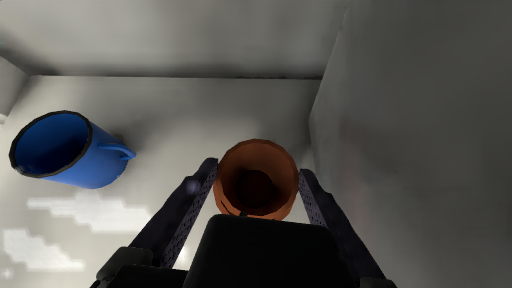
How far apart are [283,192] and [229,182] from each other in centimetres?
5.4

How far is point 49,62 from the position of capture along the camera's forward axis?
33.2 centimetres

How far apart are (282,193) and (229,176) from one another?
0.178ft

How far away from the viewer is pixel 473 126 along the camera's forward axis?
0.234 feet

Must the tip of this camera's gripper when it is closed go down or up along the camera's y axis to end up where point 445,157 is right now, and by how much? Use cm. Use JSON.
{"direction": "up", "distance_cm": 1.9}

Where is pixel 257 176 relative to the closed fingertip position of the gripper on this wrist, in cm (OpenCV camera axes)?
(0.0, 1.4, 5.6)

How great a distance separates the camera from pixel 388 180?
121 mm

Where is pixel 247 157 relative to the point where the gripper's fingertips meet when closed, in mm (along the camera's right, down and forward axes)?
(-11, -11, 27)

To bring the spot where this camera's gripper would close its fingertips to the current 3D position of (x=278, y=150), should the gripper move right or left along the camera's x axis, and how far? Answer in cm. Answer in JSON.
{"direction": "right", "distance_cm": 1.9}

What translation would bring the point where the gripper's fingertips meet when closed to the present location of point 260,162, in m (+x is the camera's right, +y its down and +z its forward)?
(0.003, -0.004, 0.040)

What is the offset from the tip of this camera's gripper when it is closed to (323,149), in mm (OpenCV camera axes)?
(85, -17, 77)

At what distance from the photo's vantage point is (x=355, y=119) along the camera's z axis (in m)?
0.159

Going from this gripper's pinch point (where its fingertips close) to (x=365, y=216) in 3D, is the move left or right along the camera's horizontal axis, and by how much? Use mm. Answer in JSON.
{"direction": "right", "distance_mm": 85}

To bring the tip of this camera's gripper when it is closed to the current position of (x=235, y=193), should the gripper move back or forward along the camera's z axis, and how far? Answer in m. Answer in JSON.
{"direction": "forward", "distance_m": 0.044}

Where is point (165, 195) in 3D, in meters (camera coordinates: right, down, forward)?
(-0.127, 0.072, 0.266)

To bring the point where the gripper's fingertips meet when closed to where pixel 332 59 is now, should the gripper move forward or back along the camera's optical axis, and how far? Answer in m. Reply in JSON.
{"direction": "forward", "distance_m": 0.036}

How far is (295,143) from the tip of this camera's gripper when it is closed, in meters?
0.156

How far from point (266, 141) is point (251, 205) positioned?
80 mm

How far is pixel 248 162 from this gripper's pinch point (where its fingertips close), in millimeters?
40

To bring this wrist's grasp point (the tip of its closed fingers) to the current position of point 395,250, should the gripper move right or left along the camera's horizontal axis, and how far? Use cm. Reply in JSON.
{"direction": "right", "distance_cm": 8.4}
